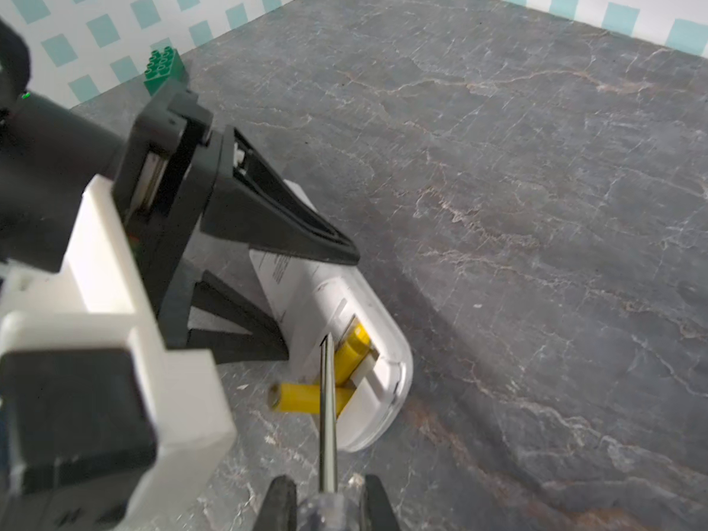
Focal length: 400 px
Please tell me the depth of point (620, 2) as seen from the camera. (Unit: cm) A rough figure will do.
~39 cm.
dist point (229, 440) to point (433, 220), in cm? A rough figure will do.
~20 cm.
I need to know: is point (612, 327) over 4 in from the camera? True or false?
True.
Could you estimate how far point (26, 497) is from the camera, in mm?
~64 mm.
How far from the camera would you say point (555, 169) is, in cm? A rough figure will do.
~27 cm.
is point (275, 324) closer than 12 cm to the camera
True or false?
False.
